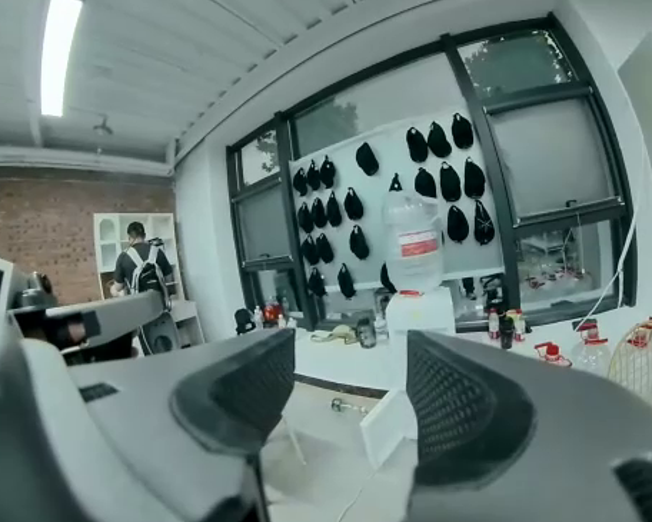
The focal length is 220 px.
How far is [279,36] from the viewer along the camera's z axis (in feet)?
3.874

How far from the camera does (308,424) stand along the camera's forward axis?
138.4cm

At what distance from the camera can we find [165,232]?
8.491 ft

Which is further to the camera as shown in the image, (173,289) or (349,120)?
(173,289)

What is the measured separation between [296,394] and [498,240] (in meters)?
1.940

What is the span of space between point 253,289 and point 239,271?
281 mm

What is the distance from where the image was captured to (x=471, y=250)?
126.4cm

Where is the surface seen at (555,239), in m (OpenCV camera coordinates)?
(1.467, -0.080, 0.938)

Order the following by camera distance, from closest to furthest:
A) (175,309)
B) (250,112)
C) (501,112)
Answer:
1. (501,112)
2. (250,112)
3. (175,309)

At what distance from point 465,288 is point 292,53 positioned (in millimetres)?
2313

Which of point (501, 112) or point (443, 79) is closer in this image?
point (501, 112)

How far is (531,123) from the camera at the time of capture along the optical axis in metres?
0.813

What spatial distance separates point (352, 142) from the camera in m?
1.584

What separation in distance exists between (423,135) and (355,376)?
1841 mm

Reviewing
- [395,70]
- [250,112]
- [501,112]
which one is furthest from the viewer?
[250,112]

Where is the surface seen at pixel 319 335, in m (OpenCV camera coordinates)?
(-0.064, 0.657, 1.903)

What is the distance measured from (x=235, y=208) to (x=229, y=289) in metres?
0.937

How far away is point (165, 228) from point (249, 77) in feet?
7.068

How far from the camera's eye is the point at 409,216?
86.8 cm

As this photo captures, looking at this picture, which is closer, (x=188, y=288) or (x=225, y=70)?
(x=225, y=70)

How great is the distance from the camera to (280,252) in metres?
2.155

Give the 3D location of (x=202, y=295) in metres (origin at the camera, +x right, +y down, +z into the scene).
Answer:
(-1.591, 0.469, 2.672)

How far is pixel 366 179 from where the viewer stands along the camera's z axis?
158.3 cm
